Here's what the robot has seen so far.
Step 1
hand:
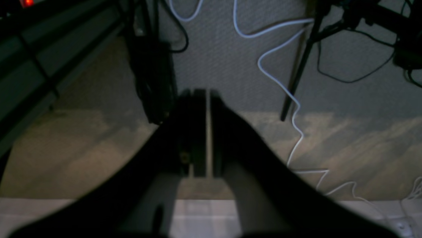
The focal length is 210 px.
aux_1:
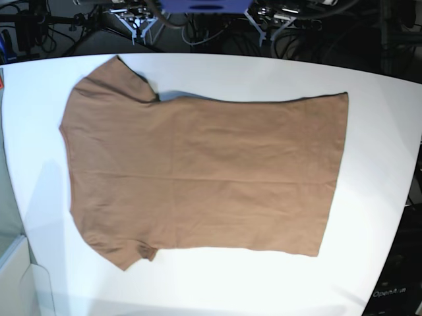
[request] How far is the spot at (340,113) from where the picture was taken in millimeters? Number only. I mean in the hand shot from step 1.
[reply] 832
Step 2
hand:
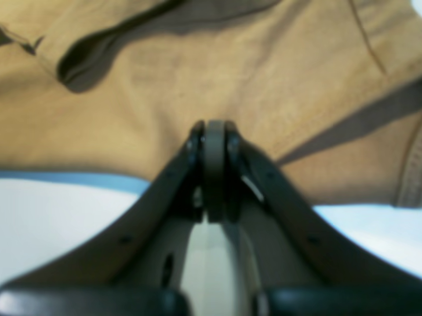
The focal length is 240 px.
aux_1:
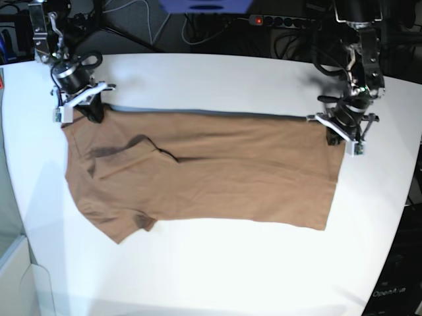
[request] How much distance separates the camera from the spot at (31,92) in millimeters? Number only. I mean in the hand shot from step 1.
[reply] 176
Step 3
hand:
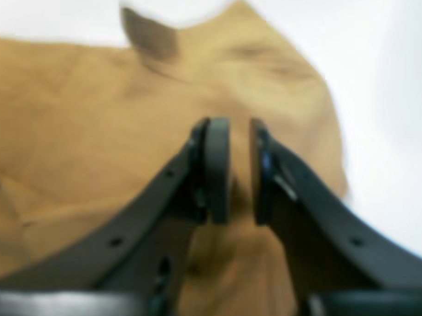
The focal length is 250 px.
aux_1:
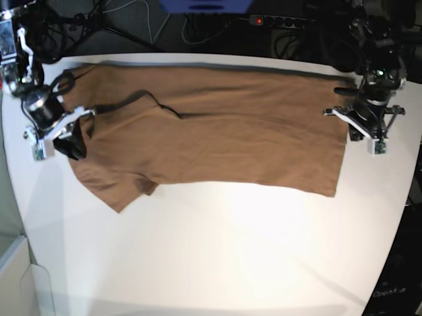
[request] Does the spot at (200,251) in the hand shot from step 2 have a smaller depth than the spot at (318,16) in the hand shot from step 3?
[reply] Yep.
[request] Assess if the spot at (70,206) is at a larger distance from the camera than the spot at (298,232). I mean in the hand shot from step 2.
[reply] Yep.
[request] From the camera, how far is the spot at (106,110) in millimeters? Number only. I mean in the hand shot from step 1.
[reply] 730
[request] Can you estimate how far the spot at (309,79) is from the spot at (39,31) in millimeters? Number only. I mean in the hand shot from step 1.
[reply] 728
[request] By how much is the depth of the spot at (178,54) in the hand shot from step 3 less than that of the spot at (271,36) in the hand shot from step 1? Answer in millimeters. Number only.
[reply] 380
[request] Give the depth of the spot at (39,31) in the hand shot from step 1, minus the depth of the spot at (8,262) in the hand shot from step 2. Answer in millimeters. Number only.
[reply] 42
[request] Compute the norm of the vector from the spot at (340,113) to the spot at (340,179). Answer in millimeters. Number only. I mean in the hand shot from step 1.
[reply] 470
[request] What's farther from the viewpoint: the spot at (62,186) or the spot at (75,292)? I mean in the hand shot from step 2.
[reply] spot at (62,186)
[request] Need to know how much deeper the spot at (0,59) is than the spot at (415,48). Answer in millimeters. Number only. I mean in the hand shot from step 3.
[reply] 59
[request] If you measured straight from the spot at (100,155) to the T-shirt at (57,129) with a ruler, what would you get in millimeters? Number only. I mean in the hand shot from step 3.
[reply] 52
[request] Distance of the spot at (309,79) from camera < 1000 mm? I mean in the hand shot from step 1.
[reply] Yep.
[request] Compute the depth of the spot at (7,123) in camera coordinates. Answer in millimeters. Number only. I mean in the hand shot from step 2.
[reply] 160
